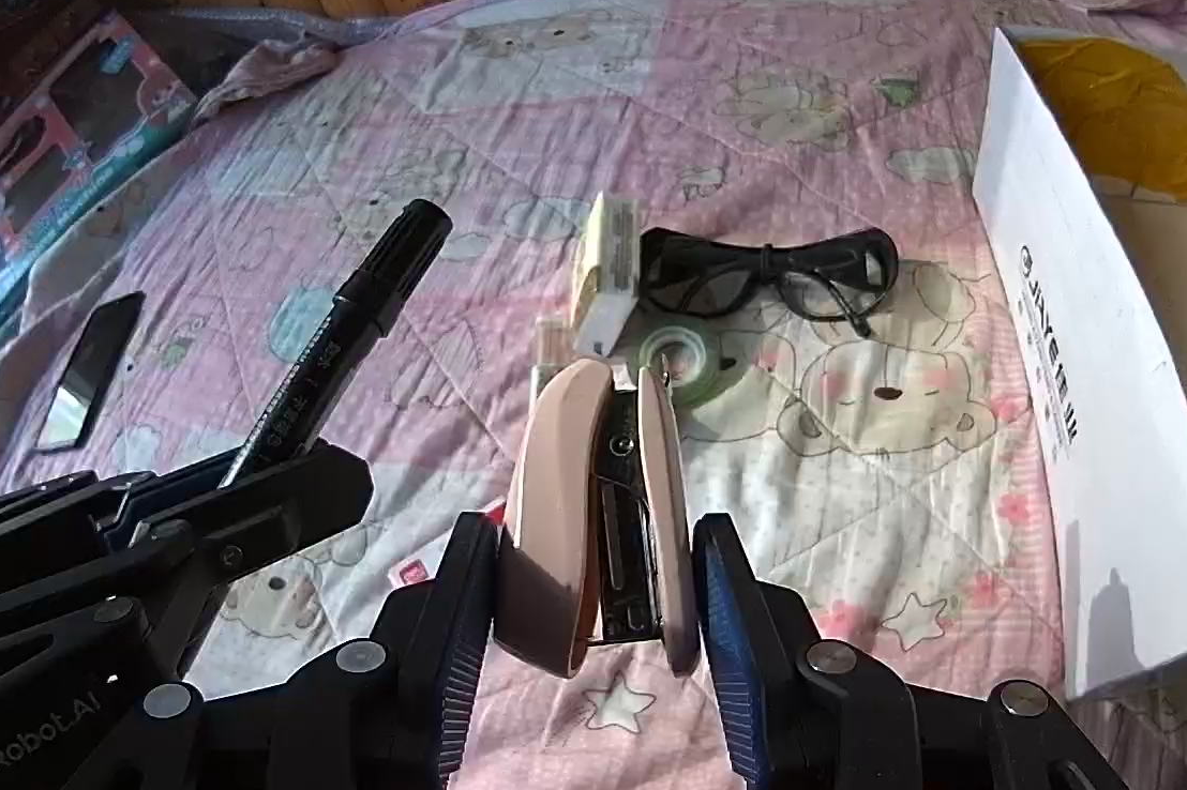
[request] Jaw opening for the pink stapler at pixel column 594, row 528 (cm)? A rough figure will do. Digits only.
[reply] 3
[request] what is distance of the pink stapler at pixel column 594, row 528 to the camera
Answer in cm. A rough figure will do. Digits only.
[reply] 11
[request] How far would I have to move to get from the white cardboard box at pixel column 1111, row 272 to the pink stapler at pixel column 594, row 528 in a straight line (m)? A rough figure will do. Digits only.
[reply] 0.20
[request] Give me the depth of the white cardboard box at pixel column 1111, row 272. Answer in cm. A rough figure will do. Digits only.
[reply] 18
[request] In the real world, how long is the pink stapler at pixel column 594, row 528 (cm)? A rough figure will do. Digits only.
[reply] 5
